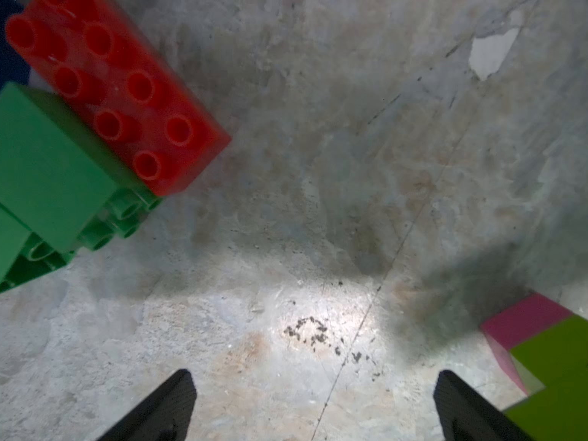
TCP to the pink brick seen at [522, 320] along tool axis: 2.8 cm.
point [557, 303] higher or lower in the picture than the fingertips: Higher.
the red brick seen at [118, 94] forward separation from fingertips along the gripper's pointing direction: 3.4 cm.
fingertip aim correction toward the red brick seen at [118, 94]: Left 6.5 cm / up 8.8 cm.
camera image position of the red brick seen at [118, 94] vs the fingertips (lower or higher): Higher.
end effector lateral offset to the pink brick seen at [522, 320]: Right 9.9 cm.
